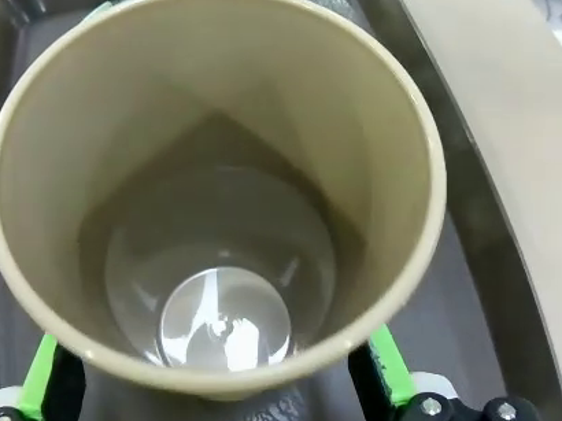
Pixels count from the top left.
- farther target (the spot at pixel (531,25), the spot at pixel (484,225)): The spot at pixel (531,25).
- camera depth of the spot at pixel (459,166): 270 millimetres.
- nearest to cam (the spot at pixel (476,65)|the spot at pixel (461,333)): The spot at pixel (461,333).
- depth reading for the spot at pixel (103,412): 210 millimetres.
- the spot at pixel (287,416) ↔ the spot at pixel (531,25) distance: 362 millimetres.
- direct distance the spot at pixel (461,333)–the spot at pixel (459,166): 93 millimetres.
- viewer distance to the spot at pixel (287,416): 217 millimetres.
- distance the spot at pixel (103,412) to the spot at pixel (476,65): 328 millimetres.
